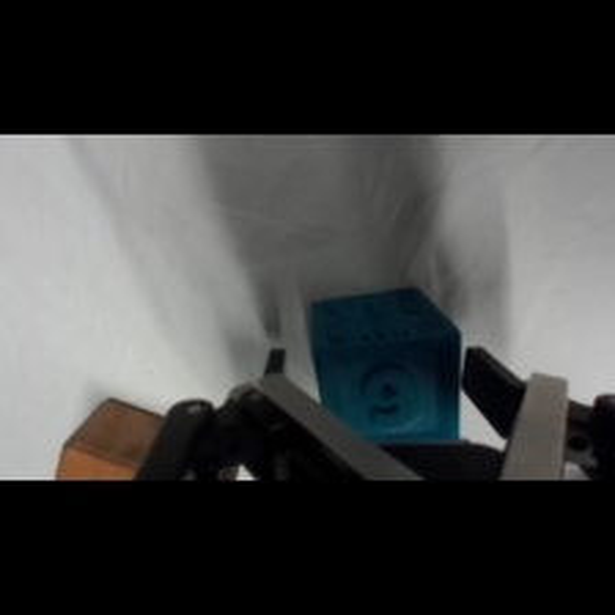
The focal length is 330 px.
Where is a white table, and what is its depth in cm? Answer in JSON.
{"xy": [124, 262], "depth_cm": 16.5}
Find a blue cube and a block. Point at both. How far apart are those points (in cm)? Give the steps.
Blue cube: pixel (383, 369), depth: about 13.2 cm
Block: pixel (100, 443), depth: about 16.9 cm
Offset in the image plane: about 14.3 cm
Depth offset = 16.9 - 13.2 = 3.7 cm
Total distance = sqrt(offset in the image plane^2 + depth offset^2) = sqrt(14.3^2 + 3.7^2) = 14.8 cm
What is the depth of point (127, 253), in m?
0.16
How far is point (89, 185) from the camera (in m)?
0.15
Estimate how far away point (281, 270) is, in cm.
16.6
